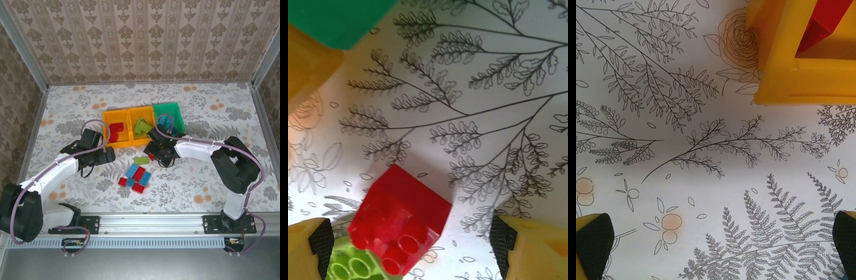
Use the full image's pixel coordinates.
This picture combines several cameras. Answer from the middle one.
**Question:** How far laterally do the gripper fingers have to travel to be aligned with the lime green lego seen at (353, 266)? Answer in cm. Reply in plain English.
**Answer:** Taken left-right from the claw, the lime green lego seen at (353, 266) is located 3.1 cm to the left.

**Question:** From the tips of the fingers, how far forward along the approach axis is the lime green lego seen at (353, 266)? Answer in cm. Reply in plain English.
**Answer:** For the fingertips to be even with the lime green lego seen at (353, 266), the arm must advance 0.9 cm.

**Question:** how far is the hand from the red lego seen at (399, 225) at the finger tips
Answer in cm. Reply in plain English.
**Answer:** The gap between the jaw tips and the red lego seen at (399, 225) is about 0.7 cm.

